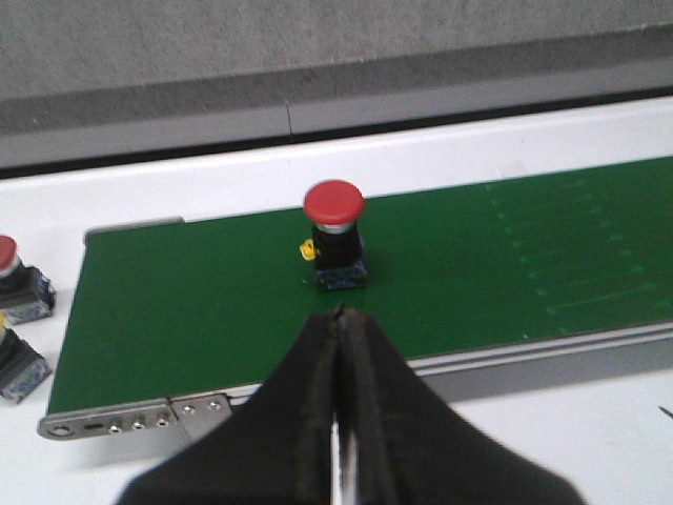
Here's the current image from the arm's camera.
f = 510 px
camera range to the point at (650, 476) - 33.6 cm
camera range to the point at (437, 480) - 6.0 cm
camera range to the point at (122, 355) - 33.9 cm
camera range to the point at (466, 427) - 7.2 cm
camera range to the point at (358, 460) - 7.3 cm
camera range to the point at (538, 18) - 55.3 cm
